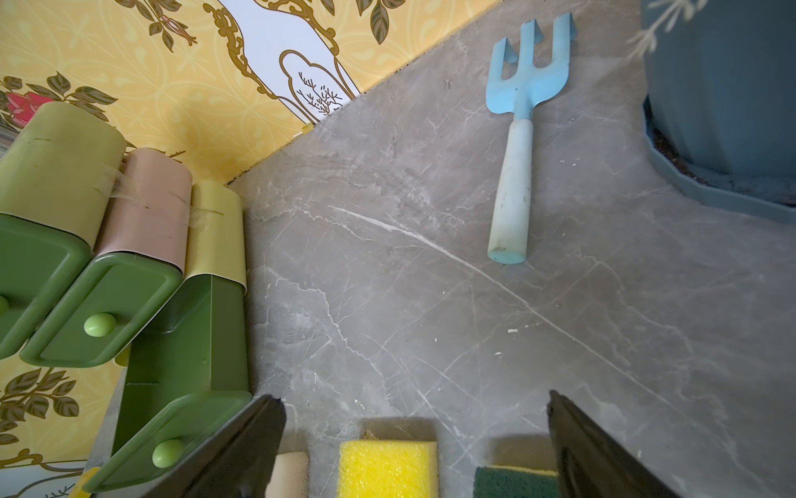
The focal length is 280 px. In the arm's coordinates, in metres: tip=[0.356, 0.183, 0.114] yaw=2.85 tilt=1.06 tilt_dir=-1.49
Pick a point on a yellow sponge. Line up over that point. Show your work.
Yellow sponge: pixel (385, 469)
Going straight down, the gripper lands at: (501, 411)
Gap right in the picture ≈ -0.076 m
Gap up in the picture ≈ -0.033 m
Picture right, in the arm's axes = (cos(yaw), sin(yaw)) = (cos(2.85), sin(2.85)) = (-0.958, 0.287)
Picture up, in the arm's axes = (-sin(yaw), cos(yaw)) = (-0.287, -0.958)
Move = gap right × picture right + gap up × picture up = -0.076 × (-0.958, 0.287) + (-0.033) × (-0.287, -0.958) = (0.082, 0.010) m
Goal = tip + move = (0.356, 0.183) + (0.082, 0.010) = (0.438, 0.193) m
Length of the move = √(0.082² + 0.010²) = 0.083 m
Lined up already (within 0.02 m)? 0.083 ≥ 0.02, so no
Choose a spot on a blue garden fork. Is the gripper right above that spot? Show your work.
Blue garden fork: pixel (535, 84)
Going straight down, the gripper lands at: (501, 411)
Gap right in the picture ≈ 0.066 m
Gap up in the picture ≈ 0.213 m
Picture right, in the arm's axes = (cos(yaw), sin(yaw)) = (cos(2.85), sin(2.85)) = (-0.958, 0.287)
Picture up, in the arm's axes = (-sin(yaw), cos(yaw)) = (-0.287, -0.958)
Move = gap right × picture right + gap up × picture up = 0.066 × (-0.958, 0.287) + 0.213 × (-0.287, -0.958) = (-0.124, -0.185) m
Goal = tip + move = (0.356, 0.183) + (-0.124, -0.185) = (0.232, -0.002) m
Length of the move = √((-0.124)² + (-0.185)²) = 0.223 m
Lined up (within 0.02 m)? 0.223 ≥ 0.02, so no
